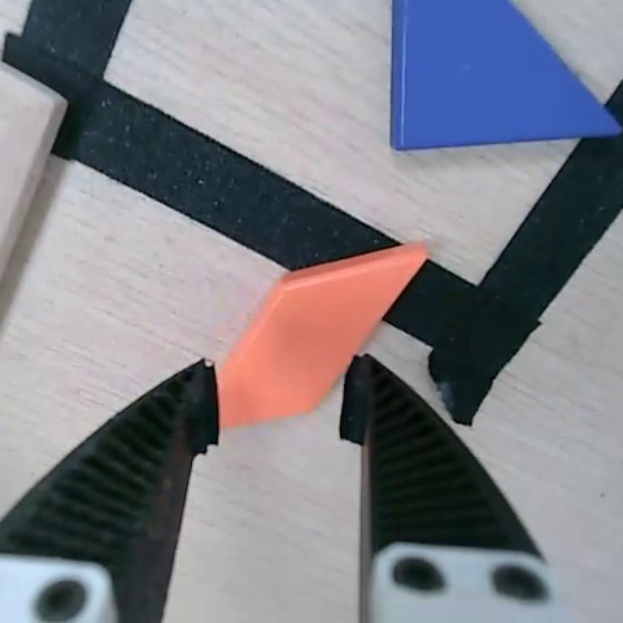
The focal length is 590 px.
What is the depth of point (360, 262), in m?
0.138
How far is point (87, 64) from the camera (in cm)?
12.7
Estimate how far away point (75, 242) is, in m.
0.142
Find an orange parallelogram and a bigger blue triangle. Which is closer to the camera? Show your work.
Orange parallelogram: at (313, 332), depth ~ 14.3 cm
Bigger blue triangle: at (476, 64), depth ~ 11.9 cm
Compare the depths: 11.9 < 14.3
Closer to the camera: bigger blue triangle
